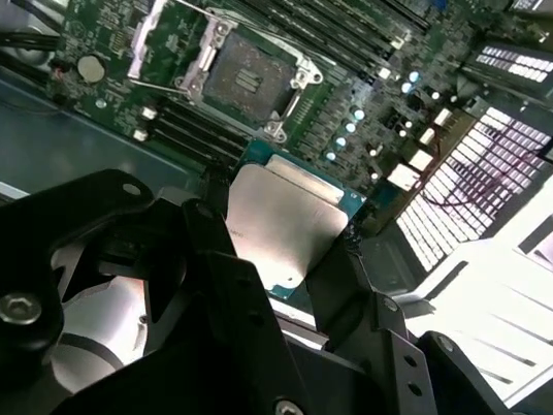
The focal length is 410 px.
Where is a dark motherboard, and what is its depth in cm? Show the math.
Position in the image: (333, 82)
Endpoints: (59, 97), (454, 97)
Size in pixels = 454 - 59 = 395 px
Physical size: about 32.0 cm
Depth = focal length * physical size / size in pixels = 410 * 32.0 / 395 = 33.2 cm
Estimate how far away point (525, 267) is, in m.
0.448
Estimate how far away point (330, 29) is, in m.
0.306
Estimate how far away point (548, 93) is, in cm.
22.9
